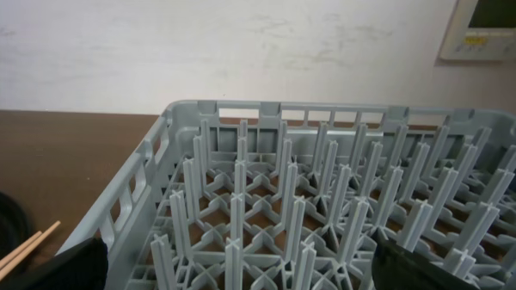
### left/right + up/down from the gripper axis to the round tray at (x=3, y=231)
It's 27.1 centimetres left and 14.5 centimetres down in the gripper's frame.

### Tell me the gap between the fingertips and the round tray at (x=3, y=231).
Close to 35.4 centimetres.

